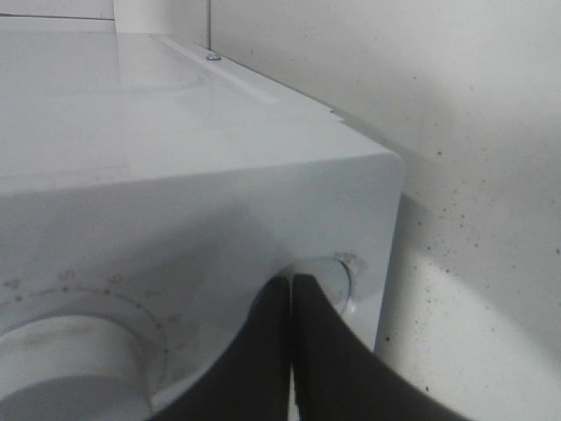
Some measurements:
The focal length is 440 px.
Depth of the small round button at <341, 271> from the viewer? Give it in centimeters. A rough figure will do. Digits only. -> 12
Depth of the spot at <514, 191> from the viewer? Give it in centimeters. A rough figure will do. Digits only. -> 11
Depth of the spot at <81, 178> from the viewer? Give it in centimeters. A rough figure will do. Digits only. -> 9
